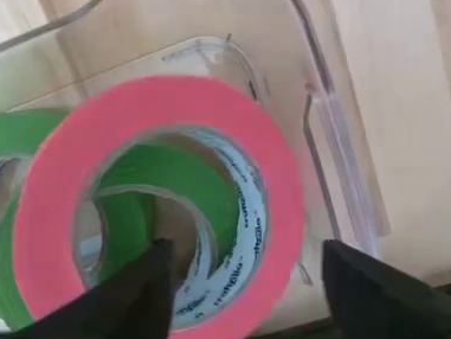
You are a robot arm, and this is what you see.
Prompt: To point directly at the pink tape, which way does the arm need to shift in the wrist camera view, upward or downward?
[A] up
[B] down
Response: A

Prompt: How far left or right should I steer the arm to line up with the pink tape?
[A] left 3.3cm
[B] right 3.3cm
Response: A

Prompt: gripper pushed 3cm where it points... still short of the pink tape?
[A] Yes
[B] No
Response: A

